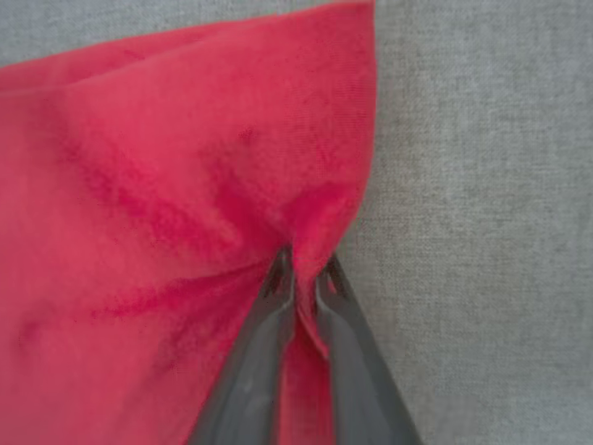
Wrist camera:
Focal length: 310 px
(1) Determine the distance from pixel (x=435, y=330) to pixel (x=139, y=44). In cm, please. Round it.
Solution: ~13 centimeters.
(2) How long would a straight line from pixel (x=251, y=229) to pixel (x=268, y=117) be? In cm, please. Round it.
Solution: ~3 centimeters.
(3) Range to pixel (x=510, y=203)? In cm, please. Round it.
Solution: ~8 centimeters.
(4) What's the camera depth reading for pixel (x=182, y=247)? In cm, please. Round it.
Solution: ~10 centimeters.
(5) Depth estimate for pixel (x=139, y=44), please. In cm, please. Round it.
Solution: ~10 centimeters.
